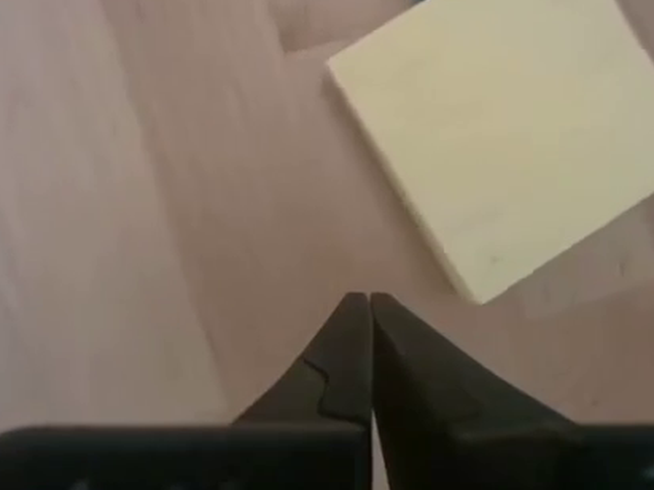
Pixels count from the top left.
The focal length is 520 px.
**The surface at (58, 53) — depth? No need to be exact.**
15 centimetres

**Distance of the surface at (525, 172) from the lens? No need to be exact.**
14 centimetres

**How far is the surface at (554, 382) from me, looking through this camera? No need to be exact.**
16 centimetres

**How far is it from the surface at (53, 18) over to the surface at (554, 382)? No need to be exact.**
19 centimetres

**What's the distance between the surface at (250, 339) and the surface at (374, 175)? No need to be exact.**
6 centimetres

**The surface at (309, 24) is how far from the surface at (58, 53)? No need to be exact.**
7 centimetres

**How far away from the viewer does the surface at (250, 339) sit? No need to be exact.**
16 centimetres

